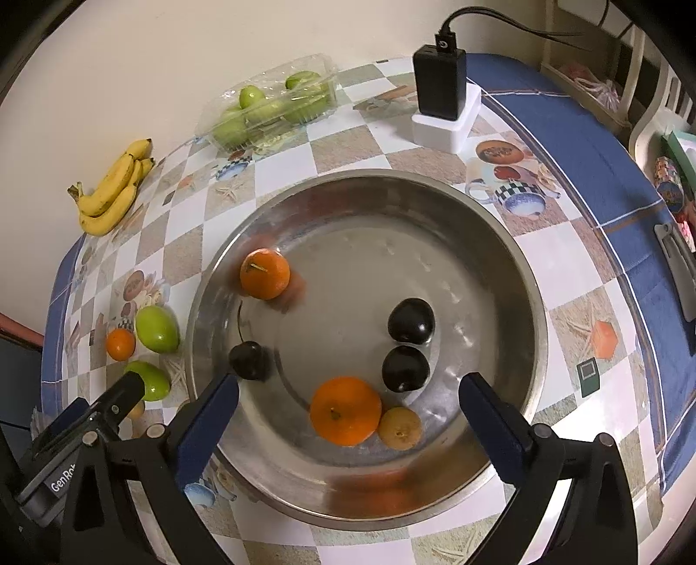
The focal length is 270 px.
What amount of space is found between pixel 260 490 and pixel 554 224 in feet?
0.947

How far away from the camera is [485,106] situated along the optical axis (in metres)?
0.228

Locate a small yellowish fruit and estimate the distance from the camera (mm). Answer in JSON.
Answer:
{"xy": [400, 427], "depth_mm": 130}

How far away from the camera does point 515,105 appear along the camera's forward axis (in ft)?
0.724

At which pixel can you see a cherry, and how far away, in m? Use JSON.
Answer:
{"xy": [249, 359], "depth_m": 0.171}

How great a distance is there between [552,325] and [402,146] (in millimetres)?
209

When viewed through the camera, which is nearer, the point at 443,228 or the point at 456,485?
the point at 456,485

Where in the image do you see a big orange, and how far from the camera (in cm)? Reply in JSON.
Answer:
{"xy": [345, 411], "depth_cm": 12.9}

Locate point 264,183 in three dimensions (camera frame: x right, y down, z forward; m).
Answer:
(-0.086, -0.120, 0.250)

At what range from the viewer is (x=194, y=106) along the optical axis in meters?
0.314

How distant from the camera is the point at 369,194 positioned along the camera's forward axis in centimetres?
18.9

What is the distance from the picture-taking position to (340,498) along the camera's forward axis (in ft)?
0.417

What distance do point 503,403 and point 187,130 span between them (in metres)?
0.557

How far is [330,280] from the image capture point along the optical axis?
195 mm

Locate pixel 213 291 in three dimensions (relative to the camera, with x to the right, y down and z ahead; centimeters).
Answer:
(-10.3, -0.6, 18.7)

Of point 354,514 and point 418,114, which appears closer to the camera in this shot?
point 354,514

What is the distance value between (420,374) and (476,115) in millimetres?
279

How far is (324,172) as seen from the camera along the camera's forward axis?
0.775 ft

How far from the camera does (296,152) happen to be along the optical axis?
25.7 cm

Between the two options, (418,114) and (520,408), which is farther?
(418,114)
